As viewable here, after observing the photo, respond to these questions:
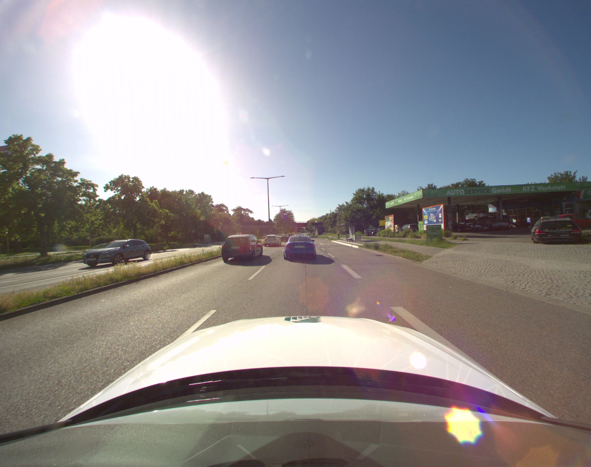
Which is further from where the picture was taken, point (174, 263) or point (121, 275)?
point (174, 263)

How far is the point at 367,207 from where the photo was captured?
6021 centimetres

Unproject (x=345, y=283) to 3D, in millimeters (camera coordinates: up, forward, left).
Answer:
(-1558, 6773, -1405)

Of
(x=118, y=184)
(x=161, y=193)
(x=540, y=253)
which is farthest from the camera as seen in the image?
(x=161, y=193)

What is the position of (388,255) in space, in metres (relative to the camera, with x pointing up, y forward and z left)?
(-1.46, 13.93, -5.59)

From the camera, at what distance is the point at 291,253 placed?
1181cm

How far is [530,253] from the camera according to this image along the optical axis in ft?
33.1

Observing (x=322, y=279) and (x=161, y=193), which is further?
(x=161, y=193)

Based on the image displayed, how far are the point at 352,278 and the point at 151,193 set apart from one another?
191ft

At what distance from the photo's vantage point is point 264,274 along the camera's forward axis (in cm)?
849

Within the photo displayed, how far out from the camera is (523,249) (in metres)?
11.4

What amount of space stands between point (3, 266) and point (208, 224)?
41.3m

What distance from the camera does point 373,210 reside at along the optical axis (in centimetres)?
6201

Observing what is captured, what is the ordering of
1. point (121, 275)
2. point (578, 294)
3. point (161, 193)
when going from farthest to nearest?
point (161, 193) > point (121, 275) > point (578, 294)

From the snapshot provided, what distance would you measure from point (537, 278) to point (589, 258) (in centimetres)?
400

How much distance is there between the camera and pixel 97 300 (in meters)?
5.41

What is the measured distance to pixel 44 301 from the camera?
500cm

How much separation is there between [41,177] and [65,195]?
8.61 feet

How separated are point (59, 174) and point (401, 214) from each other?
59.6 metres

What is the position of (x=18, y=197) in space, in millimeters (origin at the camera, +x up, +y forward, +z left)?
(3113, 20032, 25488)

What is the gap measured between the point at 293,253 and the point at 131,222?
31593mm

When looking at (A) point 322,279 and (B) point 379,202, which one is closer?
(A) point 322,279

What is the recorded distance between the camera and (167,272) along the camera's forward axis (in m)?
9.27
